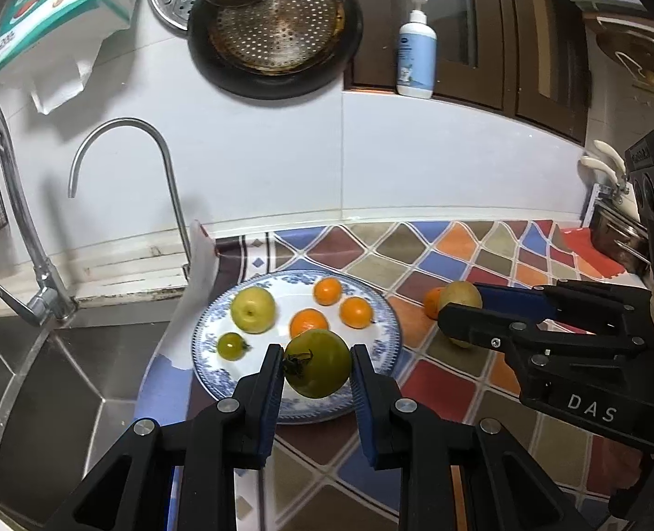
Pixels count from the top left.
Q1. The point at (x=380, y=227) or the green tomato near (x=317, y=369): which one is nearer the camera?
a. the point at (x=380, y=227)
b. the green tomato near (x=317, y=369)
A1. b

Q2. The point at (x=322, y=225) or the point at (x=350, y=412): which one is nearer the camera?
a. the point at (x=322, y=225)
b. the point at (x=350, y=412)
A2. b

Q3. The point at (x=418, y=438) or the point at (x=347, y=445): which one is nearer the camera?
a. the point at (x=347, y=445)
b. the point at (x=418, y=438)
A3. b

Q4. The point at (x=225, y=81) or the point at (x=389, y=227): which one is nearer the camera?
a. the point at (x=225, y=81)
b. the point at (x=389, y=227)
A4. a

